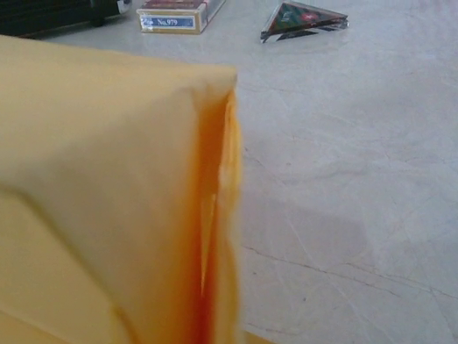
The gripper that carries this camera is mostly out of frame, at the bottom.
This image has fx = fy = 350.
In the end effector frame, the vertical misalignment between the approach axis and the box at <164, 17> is 9.3 cm up.
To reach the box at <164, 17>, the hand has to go left.
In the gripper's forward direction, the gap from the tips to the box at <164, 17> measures 27.4 cm.
